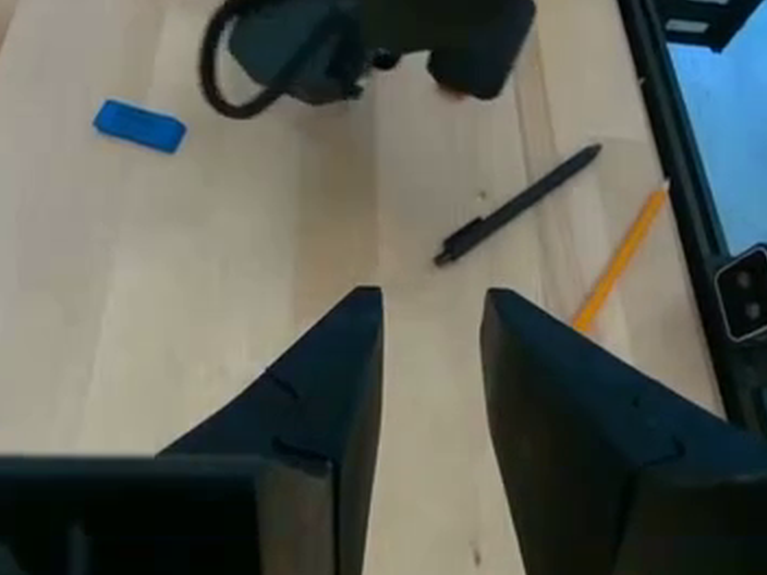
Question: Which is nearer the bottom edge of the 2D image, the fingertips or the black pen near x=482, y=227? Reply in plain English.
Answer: The fingertips are closer to the bottom edge than the black pen near x=482, y=227.

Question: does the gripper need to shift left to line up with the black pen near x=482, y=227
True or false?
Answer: false

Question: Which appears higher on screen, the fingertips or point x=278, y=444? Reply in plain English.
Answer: In the image, the fingertips appear higher than point x=278, y=444.

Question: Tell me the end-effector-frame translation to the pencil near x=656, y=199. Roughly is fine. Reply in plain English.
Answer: The TCP reaches the pencil near x=656, y=199 after a tool-frame translation of 17 cm to the right, 9 cm down and 32 cm forward.

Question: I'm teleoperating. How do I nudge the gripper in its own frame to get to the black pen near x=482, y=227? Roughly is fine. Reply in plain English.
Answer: It's 5 cm to the right, 10 cm down and 28 cm forward.

